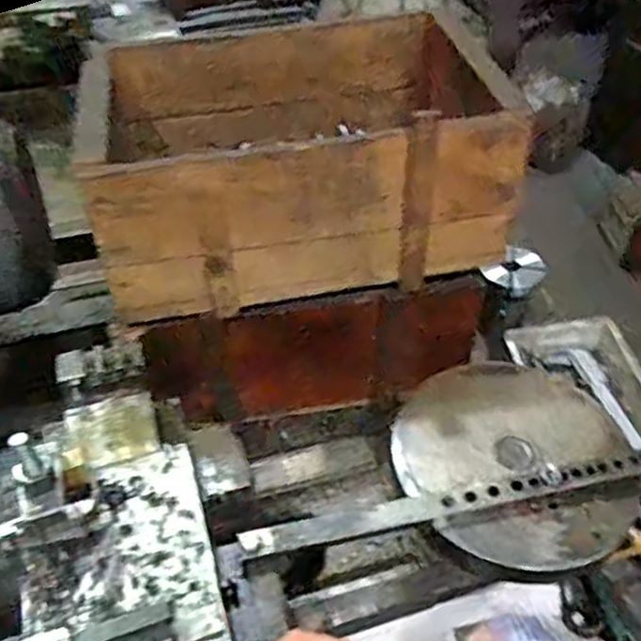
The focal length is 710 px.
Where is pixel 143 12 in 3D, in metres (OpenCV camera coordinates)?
(-0.317, -0.550, 1.278)

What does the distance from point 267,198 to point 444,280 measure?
0.199m

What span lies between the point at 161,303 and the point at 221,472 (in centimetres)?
15.2

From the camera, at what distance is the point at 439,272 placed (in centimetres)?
65.6

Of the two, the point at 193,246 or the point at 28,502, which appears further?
the point at 193,246

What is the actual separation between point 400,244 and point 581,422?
8.39 inches

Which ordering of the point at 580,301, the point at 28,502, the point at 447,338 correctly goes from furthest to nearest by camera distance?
the point at 580,301 → the point at 447,338 → the point at 28,502

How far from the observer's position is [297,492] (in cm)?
58.7

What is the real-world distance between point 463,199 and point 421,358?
0.185 m

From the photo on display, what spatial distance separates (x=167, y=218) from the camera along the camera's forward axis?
21.97 inches

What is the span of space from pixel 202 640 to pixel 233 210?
314mm

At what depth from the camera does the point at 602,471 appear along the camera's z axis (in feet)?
1.772

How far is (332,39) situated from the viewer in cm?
73.5

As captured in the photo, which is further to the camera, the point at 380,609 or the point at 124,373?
the point at 124,373

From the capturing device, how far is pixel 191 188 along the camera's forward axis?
0.546 m

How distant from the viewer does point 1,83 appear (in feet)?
4.083

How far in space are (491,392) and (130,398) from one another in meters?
0.303

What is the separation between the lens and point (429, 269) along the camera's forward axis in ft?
2.142

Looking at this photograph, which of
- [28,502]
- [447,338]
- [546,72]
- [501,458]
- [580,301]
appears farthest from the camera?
[546,72]

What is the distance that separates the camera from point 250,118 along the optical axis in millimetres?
759

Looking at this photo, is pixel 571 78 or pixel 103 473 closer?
pixel 103 473

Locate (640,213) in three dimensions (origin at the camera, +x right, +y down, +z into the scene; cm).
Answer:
(96.2, -32.2, 213.7)

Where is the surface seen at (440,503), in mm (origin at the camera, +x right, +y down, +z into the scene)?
(87, 132, 517)
